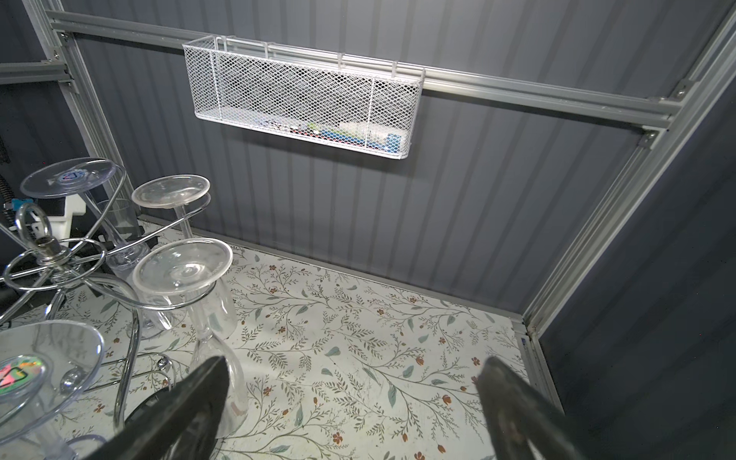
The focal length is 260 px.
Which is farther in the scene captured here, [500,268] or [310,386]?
[500,268]

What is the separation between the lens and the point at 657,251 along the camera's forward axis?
15.44 inches

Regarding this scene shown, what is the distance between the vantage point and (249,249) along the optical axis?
72.9 centimetres

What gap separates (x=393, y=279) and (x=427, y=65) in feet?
1.59

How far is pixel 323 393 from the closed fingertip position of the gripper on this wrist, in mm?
427

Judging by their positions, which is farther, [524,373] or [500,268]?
[500,268]

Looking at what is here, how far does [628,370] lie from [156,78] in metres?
1.04

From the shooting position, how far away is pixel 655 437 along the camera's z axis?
345mm

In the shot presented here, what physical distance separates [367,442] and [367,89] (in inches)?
20.24

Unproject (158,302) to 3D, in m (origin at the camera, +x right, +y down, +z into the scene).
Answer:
(-0.146, 0.054, 0.193)

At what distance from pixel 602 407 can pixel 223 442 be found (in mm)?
611

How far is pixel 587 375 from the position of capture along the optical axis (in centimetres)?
47.2

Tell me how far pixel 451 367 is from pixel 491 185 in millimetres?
350

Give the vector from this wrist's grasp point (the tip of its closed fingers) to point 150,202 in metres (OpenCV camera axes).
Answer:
(-0.200, -0.071, 0.161)

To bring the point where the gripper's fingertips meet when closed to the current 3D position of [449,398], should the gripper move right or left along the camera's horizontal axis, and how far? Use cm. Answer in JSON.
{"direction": "right", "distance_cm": 17.4}

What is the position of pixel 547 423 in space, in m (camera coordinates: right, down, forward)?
(0.050, 0.049, 0.067)

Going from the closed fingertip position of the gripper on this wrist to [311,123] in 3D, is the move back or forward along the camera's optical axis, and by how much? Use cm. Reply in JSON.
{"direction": "forward", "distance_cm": 35.3}

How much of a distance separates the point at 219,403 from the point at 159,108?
2.521 ft

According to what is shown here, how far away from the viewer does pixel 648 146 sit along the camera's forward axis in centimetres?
41.4

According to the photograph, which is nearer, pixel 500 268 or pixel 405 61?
pixel 405 61

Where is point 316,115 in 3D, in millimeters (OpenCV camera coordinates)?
(-65, -175, 441)

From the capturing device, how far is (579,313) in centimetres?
52.0

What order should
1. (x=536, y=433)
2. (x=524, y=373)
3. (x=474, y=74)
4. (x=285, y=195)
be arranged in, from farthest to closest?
(x=285, y=195) → (x=524, y=373) → (x=474, y=74) → (x=536, y=433)

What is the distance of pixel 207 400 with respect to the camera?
0.08m

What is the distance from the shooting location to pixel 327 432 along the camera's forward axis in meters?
0.41

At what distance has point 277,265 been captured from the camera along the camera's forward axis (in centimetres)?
69.1

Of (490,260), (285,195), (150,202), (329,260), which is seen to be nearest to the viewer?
(150,202)
